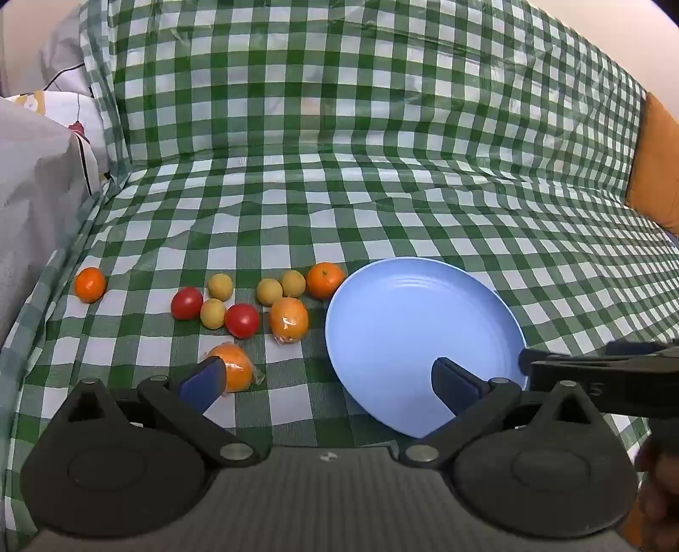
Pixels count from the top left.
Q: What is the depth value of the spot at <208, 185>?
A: Maybe 43.5 centimetres.
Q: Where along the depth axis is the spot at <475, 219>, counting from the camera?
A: Close to 44.4 centimetres.
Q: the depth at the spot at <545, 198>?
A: Looks like 54.0 centimetres.
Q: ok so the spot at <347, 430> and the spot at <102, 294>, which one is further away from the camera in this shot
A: The farther one is the spot at <102, 294>.
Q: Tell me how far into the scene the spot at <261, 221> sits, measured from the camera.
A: Close to 38.7 centimetres.
